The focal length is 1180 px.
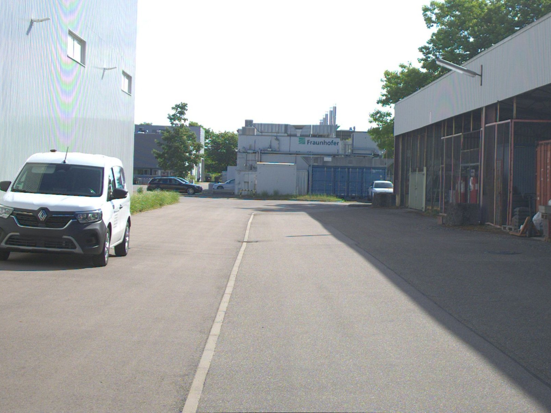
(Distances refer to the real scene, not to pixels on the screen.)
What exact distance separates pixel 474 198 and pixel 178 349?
35750mm

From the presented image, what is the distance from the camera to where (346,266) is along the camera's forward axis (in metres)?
20.3

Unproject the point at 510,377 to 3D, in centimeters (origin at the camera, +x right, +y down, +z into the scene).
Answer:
(181, 130, 906)

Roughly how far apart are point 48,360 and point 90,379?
0.87 m

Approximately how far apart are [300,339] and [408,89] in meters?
61.7

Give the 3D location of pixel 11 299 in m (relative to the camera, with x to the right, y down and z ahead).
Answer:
(-3.07, 1.08, 13.73)

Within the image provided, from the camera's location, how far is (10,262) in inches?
729

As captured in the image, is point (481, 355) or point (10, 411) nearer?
point (10, 411)

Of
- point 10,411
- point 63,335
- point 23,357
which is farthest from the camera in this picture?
point 63,335

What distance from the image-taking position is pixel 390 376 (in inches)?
362

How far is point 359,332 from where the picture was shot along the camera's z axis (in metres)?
11.9

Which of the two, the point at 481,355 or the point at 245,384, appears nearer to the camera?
the point at 245,384

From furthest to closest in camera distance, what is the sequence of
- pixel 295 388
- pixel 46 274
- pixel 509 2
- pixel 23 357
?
pixel 509 2 → pixel 46 274 → pixel 23 357 → pixel 295 388

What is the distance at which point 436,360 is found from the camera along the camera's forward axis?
9879mm

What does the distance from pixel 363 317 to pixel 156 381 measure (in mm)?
4490

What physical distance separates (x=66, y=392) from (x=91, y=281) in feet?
26.5

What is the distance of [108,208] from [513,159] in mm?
19548

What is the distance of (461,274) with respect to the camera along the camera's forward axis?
1868 cm

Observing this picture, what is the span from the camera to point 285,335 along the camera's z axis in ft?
38.7

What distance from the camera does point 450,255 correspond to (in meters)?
22.8

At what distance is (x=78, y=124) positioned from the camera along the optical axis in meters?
43.2

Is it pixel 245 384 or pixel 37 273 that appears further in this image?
pixel 37 273

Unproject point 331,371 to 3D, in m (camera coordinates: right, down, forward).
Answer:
(0.46, 1.34, 9.63)
